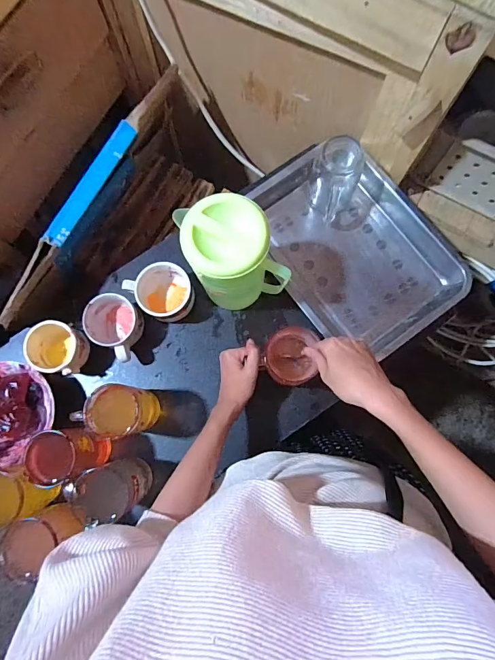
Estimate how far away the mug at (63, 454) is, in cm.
55.0
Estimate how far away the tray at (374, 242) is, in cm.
66.4
